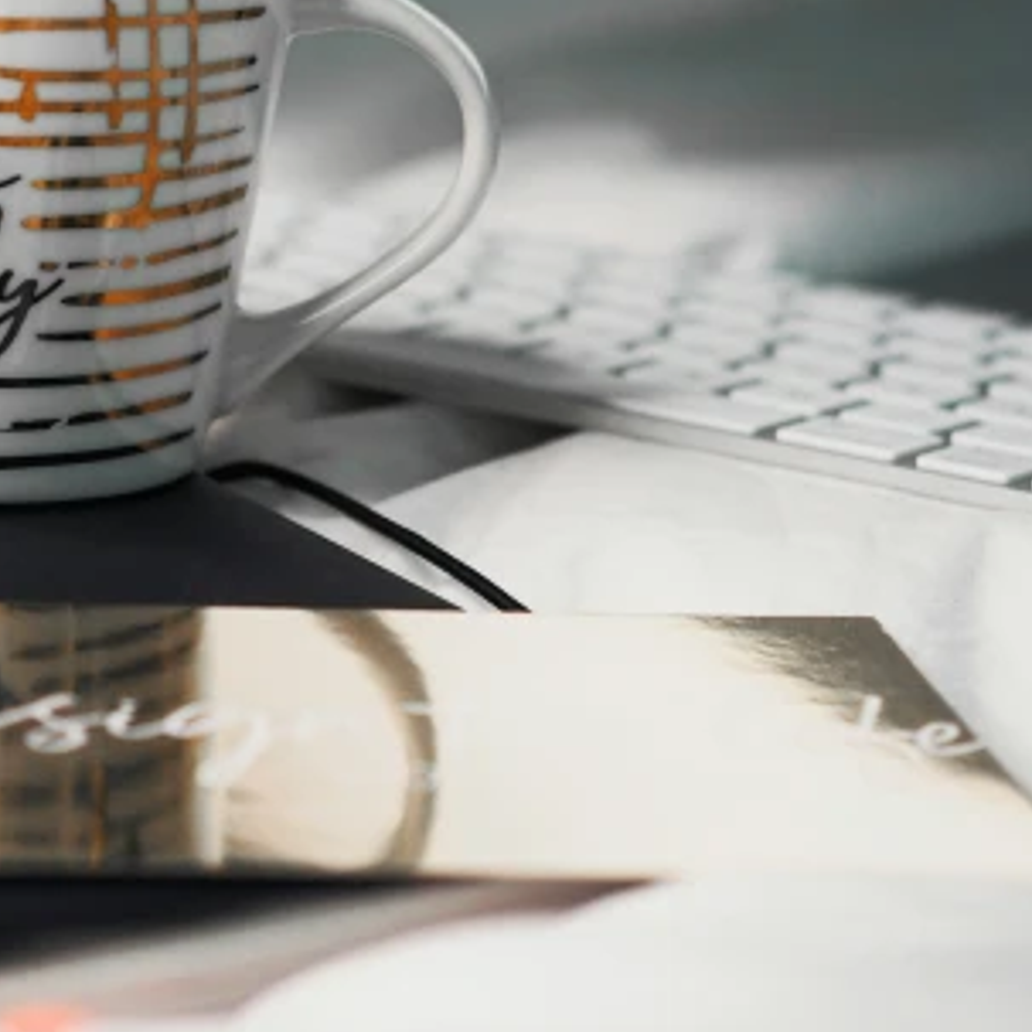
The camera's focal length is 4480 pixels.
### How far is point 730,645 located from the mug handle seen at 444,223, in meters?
0.106 meters

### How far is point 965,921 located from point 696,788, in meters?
0.039 meters

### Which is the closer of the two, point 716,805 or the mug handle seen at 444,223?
Point 716,805

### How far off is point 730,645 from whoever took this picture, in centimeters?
55.5 centimeters

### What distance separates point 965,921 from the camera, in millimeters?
494 millimeters

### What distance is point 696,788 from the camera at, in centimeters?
51.9 centimeters

